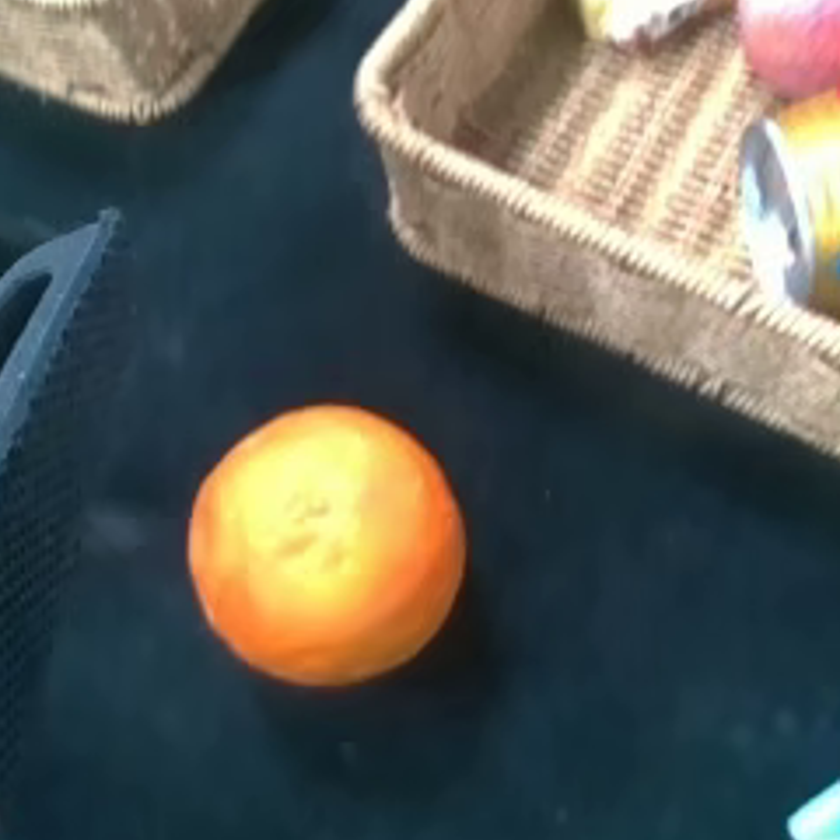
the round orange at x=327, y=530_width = 7 cm
